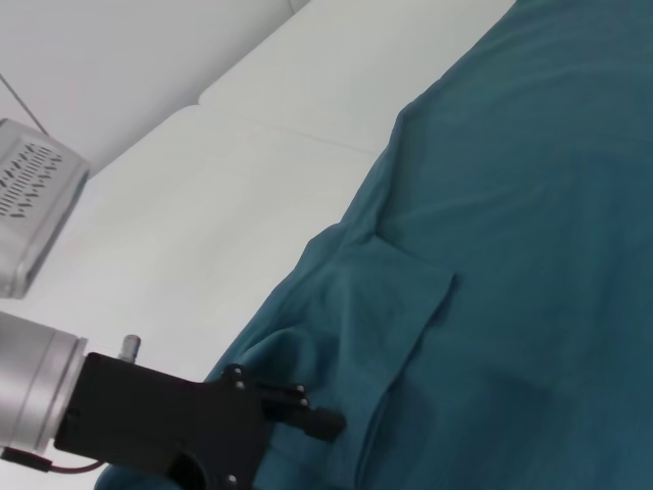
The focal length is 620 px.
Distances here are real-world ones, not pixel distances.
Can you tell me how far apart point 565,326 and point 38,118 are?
2.055 feet

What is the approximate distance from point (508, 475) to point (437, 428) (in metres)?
0.049

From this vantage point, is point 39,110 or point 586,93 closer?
point 586,93

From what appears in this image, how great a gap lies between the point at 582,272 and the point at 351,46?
0.467 m

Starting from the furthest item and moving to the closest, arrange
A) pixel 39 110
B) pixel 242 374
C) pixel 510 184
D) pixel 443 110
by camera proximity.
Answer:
1. pixel 39 110
2. pixel 443 110
3. pixel 510 184
4. pixel 242 374

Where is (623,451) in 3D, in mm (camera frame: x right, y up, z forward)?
(151, -107, 324)

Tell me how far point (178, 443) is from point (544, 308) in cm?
23.9

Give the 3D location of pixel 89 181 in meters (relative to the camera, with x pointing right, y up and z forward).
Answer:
(-0.300, 0.080, 0.766)

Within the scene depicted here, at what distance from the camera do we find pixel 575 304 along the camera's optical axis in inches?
15.52

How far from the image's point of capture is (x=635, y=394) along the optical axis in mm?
342

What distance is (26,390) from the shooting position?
0.298 m

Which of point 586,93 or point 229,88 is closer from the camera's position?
point 586,93

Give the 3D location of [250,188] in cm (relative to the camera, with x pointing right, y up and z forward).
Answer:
(-8.4, 5.9, 63.0)

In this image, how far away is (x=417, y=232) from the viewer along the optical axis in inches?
19.26

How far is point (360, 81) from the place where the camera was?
69.9cm

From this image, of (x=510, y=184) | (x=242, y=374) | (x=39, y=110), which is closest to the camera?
(x=242, y=374)

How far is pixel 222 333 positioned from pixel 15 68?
42.1 cm

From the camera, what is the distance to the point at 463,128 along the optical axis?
1.857 ft

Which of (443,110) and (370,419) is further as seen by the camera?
(443,110)

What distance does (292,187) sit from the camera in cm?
60.4

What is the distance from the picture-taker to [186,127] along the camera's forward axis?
77.5 centimetres

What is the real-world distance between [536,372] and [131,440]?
23.1cm

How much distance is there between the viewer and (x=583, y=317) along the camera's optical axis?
15.19 inches
